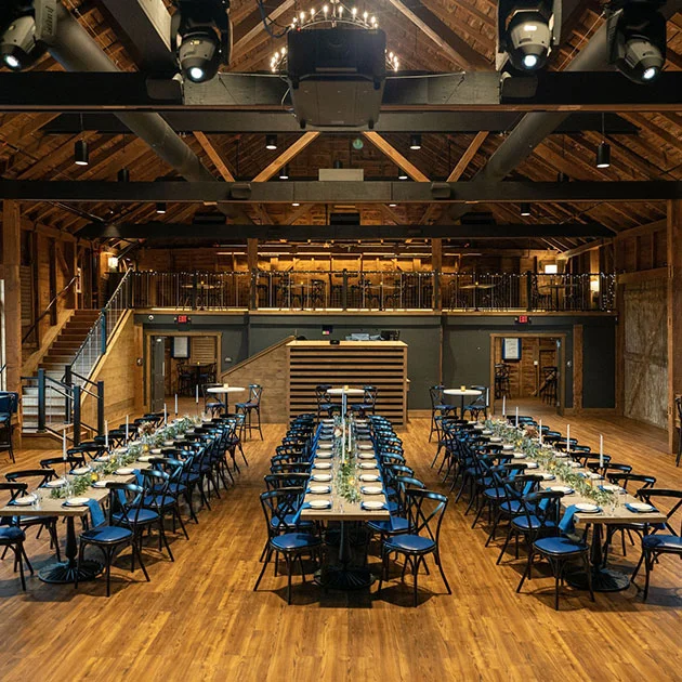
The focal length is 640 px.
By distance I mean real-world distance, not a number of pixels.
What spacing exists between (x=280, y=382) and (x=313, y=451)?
23.7 feet

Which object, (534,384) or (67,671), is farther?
(534,384)

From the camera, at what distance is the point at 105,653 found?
4734mm

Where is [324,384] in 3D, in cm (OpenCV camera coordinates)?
(-39, 101, 1484)

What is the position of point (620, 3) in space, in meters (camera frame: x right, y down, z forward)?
(1.89, -2.28, 4.36)

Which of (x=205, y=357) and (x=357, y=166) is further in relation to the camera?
(x=205, y=357)

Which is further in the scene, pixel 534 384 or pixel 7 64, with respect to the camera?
pixel 534 384

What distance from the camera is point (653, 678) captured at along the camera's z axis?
4.41 m

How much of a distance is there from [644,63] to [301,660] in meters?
4.77

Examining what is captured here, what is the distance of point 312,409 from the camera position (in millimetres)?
15047

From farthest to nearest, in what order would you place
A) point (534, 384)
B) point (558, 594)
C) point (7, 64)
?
point (534, 384), point (558, 594), point (7, 64)

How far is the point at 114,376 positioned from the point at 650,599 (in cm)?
1300

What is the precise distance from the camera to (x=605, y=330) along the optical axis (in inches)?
666

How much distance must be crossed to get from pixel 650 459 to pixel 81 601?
31.5 ft

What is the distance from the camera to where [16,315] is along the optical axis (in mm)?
12016

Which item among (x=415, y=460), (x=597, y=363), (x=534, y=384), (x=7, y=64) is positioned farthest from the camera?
(x=534, y=384)

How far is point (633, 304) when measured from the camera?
52.4 ft

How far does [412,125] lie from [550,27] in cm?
509

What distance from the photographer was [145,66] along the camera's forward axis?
18.2 ft

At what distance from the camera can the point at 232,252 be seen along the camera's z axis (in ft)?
67.5

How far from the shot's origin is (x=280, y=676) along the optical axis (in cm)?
443

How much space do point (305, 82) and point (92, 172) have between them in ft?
35.4

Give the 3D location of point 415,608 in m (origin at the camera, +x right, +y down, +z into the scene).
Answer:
(0.63, 2.29, 5.52)
